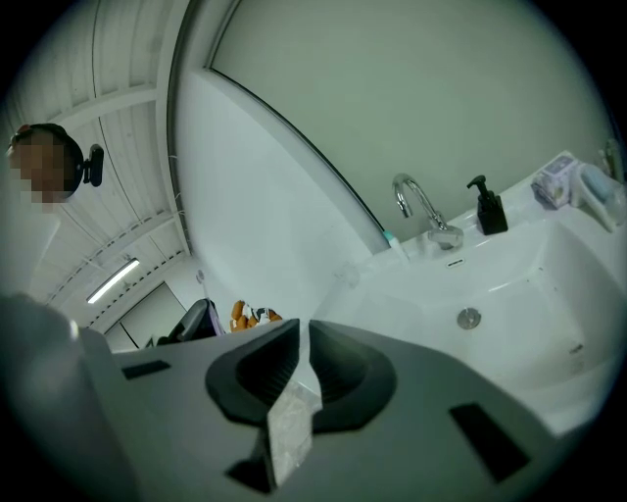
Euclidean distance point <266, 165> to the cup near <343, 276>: 0.598 m
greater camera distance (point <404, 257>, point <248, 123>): point <248, 123>
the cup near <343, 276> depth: 0.595 m
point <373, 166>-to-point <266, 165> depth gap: 0.083 m
